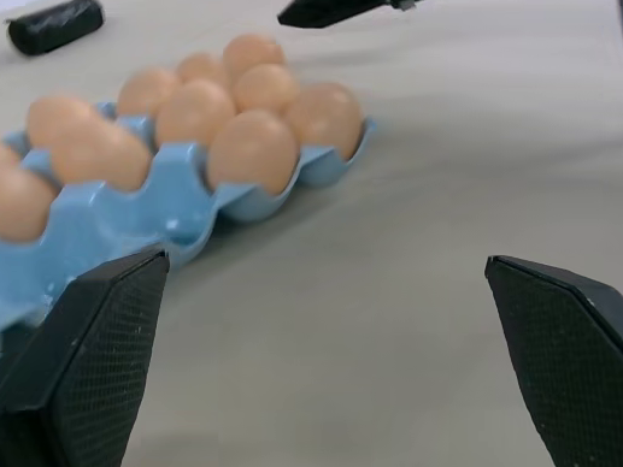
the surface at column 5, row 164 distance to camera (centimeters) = 19.6
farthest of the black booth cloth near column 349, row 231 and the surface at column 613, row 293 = No black booth cloth visible
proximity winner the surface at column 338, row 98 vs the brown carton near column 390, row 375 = Not in view
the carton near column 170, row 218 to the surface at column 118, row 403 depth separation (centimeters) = 13.8
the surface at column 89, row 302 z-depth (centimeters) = 6.9
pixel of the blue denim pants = Not visible
